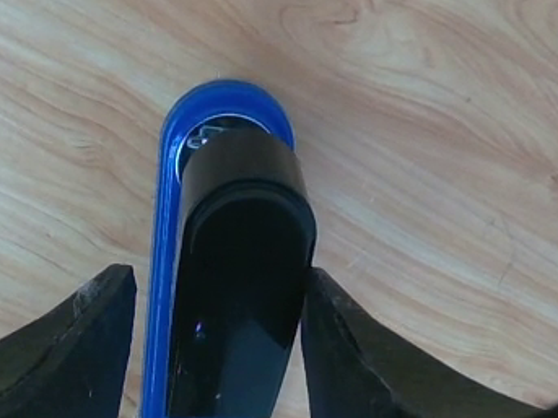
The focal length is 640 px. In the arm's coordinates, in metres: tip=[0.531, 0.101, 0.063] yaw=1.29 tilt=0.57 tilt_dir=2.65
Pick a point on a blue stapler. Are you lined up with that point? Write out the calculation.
Blue stapler: at (235, 225)
Going straight down, the gripper lands at: (215, 280)
Gap right in the image ≈ 0.002 m
Gap up in the image ≈ 0.021 m
Image right, in the arm's axes = (cos(yaw), sin(yaw)) = (cos(1.29), sin(1.29)) = (0.277, 0.961)
Image up, in the arm's axes = (-sin(yaw), cos(yaw)) = (-0.961, 0.277)
Move = gap right × image right + gap up × image up = 0.002 × (0.277, 0.961) + 0.021 × (-0.961, 0.277) = (-0.020, 0.008) m
Target = tip + move = (0.531, 0.101) + (-0.020, 0.008) = (0.511, 0.109) m
Distance to move = √((-0.020)² + 0.008²) = 0.022 m
Lined up (within 0.02 m)? 0.022 ≥ 0.02, so no
